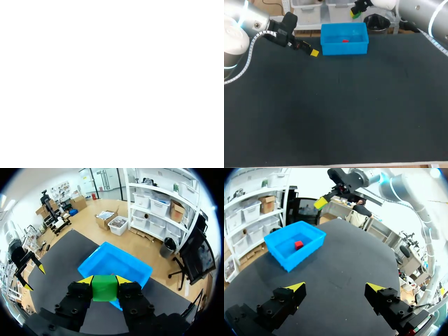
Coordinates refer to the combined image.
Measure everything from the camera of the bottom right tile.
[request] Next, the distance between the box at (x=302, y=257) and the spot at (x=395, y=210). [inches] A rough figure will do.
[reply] 128 inches.
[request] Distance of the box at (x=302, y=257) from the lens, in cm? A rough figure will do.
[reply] 29 centimeters.
